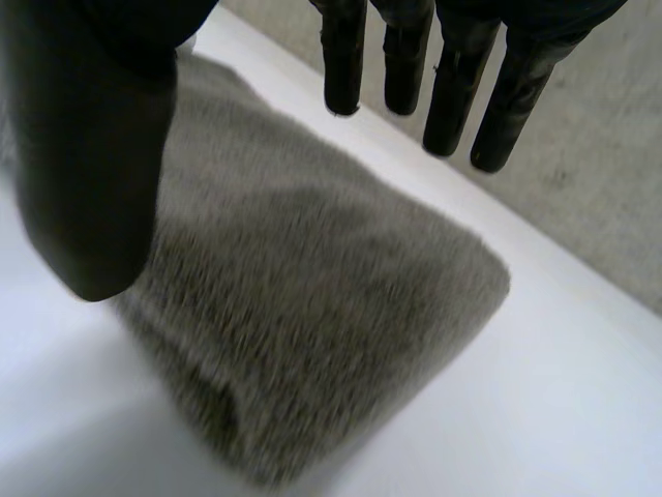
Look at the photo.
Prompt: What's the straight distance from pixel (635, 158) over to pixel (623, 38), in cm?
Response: 14.5 cm

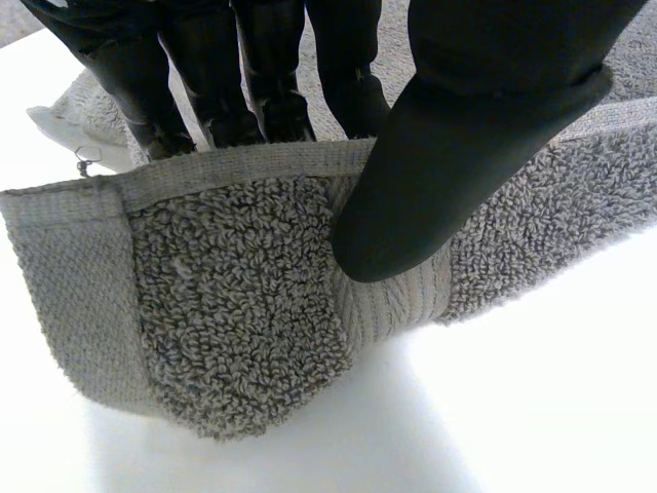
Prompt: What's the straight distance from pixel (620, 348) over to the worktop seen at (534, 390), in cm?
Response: 6.3 cm

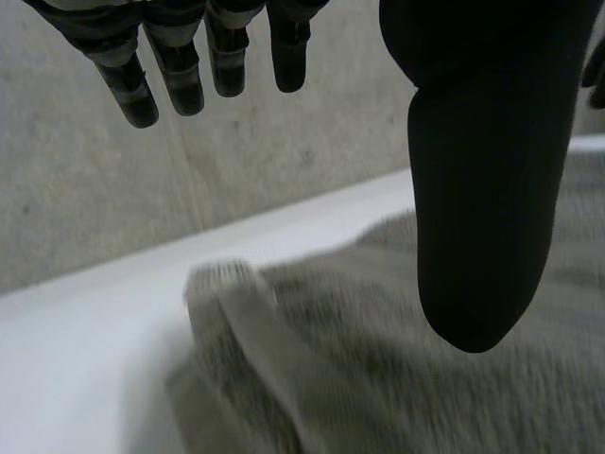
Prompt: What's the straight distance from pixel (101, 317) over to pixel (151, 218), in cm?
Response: 19.1 cm

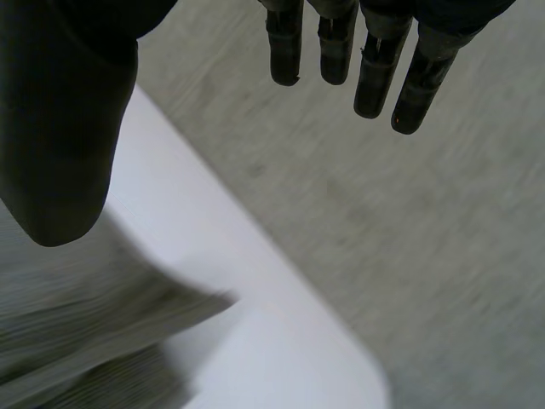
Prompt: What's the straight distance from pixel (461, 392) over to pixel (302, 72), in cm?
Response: 62.1 cm

